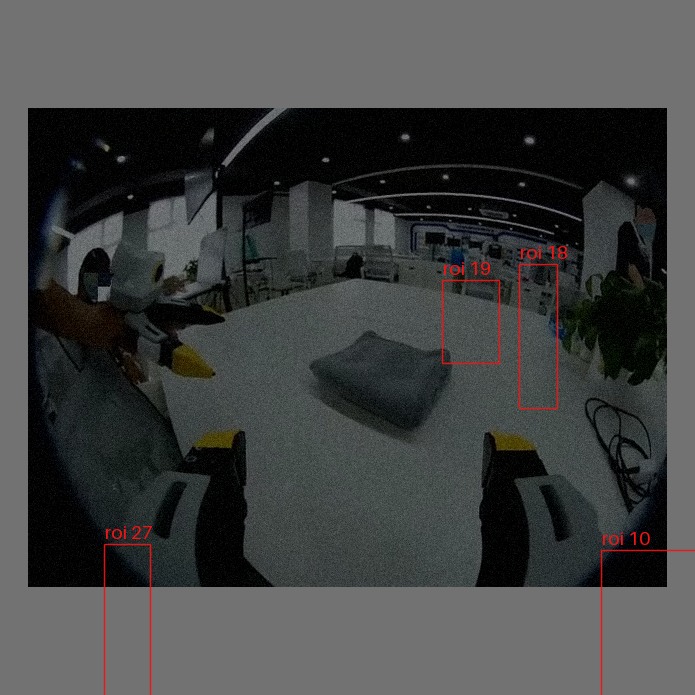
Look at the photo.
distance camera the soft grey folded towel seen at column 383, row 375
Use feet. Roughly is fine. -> 1 foot
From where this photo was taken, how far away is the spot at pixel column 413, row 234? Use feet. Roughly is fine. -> 22 feet
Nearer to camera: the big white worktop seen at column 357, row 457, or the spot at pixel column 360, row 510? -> the spot at pixel column 360, row 510
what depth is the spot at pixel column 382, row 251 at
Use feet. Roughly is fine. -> 10 feet
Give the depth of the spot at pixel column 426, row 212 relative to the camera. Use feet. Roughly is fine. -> 20 feet
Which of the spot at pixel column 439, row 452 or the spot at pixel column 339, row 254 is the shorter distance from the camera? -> the spot at pixel column 439, row 452
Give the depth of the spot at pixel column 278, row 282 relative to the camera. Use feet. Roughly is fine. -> 11 feet
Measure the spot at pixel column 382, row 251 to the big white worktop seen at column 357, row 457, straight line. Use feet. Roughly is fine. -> 11 feet
